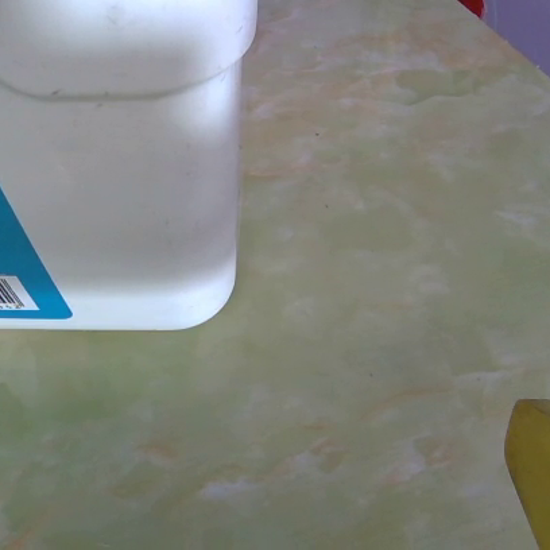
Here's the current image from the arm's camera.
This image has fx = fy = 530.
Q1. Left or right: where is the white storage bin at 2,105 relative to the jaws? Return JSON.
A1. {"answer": "left"}

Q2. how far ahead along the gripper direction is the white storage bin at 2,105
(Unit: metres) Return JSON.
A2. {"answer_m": 0.028}

